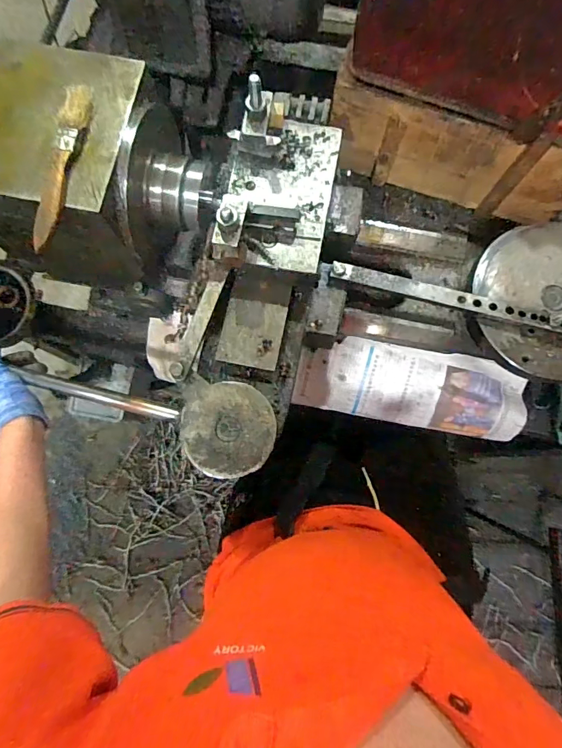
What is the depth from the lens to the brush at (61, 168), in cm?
37.0
